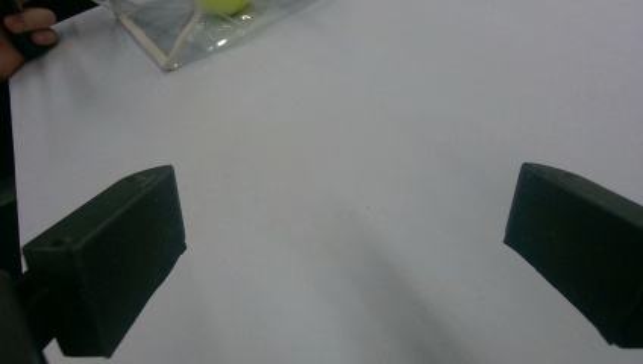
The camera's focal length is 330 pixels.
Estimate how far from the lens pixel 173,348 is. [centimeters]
Maybe 16.1 centimeters.
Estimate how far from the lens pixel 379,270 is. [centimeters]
Maybe 16.6 centimeters.
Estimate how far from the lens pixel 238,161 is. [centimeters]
Maybe 23.4 centimeters.
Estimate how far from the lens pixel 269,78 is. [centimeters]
Maybe 29.2 centimeters.
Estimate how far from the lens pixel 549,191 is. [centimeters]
Maybe 7.9 centimeters.
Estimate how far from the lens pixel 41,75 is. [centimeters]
Maybe 37.8 centimeters.
